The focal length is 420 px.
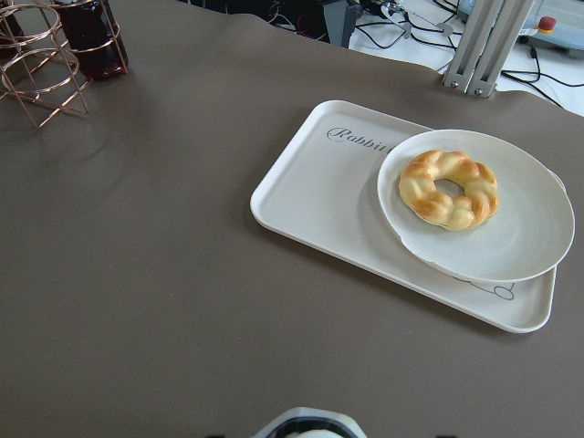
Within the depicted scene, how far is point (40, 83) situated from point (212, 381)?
48.1cm

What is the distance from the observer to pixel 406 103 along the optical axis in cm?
56.6

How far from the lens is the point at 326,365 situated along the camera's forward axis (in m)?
0.361

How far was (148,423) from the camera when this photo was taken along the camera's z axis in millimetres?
330

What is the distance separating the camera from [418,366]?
362 mm

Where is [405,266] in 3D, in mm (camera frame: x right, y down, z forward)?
(111, 49, 418)

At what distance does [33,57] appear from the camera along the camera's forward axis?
0.611 meters

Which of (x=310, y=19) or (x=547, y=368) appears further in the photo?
(x=310, y=19)

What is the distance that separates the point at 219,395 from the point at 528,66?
2.657 ft

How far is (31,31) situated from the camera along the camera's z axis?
0.647 metres

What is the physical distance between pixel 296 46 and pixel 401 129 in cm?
22.6

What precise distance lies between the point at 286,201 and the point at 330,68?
0.252 meters

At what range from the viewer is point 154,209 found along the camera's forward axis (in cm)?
45.3

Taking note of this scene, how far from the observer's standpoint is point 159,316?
1.256ft

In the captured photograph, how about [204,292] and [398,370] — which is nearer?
[398,370]

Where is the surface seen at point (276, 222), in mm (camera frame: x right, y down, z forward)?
(-17, 5, 446)

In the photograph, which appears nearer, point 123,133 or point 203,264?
point 203,264

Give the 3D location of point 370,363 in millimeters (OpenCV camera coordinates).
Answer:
(66, 125, 362)

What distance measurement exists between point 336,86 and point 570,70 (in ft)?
1.708

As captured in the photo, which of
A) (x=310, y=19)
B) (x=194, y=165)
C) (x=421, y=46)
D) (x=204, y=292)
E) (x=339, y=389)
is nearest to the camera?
(x=339, y=389)

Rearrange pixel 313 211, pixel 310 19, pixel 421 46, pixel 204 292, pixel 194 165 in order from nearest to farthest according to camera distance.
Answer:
pixel 204 292
pixel 313 211
pixel 194 165
pixel 310 19
pixel 421 46

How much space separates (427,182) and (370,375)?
20.7 cm

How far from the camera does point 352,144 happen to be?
1.695 ft
